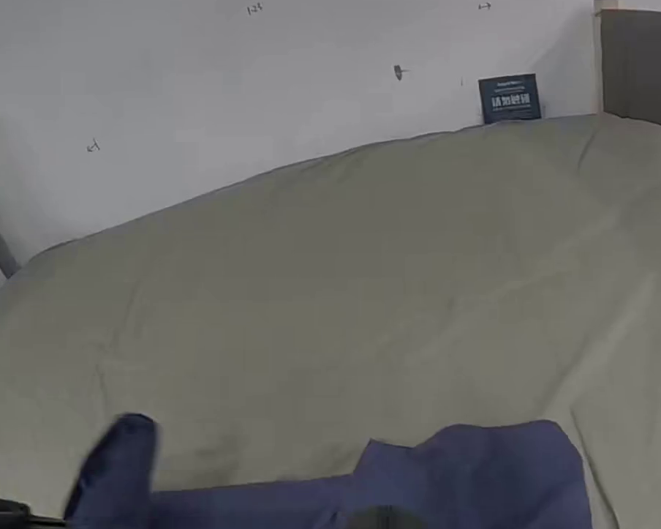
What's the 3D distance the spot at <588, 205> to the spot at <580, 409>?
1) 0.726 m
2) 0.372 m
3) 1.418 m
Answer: 2)
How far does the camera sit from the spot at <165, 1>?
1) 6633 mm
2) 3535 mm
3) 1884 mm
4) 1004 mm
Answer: 4)
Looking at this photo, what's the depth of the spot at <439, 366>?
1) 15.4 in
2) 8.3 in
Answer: 1)
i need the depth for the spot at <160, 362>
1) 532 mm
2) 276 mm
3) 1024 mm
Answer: 1)
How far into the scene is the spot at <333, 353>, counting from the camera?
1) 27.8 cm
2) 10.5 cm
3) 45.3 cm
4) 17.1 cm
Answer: 3)
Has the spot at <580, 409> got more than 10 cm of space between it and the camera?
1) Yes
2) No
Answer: 1)
